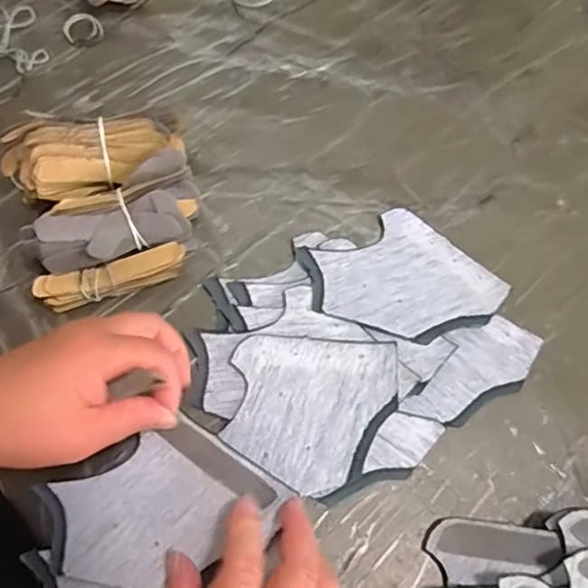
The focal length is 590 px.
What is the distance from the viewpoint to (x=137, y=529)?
0.339 metres

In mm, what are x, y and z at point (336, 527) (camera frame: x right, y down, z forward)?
(26, 141, 353)

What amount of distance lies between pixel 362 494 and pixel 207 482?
9.5cm

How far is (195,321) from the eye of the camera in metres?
0.398

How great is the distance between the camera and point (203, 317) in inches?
15.74

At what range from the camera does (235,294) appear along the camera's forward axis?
403 millimetres

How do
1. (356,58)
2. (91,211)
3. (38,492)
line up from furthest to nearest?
(356,58)
(91,211)
(38,492)

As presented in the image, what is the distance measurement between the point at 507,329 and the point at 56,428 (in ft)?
0.949

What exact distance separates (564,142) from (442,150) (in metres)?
0.100

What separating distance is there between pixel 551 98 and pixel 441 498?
0.340 metres

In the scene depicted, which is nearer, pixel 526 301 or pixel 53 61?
pixel 526 301

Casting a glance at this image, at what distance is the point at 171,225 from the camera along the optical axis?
393mm

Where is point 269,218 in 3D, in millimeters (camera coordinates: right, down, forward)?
(-19, -57, 440)

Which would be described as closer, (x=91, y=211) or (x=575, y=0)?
(x=91, y=211)

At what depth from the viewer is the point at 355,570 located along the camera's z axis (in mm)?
343

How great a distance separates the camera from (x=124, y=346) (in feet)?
1.033

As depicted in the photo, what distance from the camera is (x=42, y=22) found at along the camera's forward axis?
0.501m

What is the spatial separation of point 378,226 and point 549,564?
0.793 ft

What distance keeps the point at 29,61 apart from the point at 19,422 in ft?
1.107

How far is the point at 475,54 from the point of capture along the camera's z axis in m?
0.508

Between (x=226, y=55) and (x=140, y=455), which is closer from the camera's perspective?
(x=140, y=455)

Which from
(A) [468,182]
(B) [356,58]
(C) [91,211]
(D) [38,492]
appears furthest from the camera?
(B) [356,58]

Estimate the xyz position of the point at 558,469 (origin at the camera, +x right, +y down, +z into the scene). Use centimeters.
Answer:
(16.7, 11.1, 36.9)
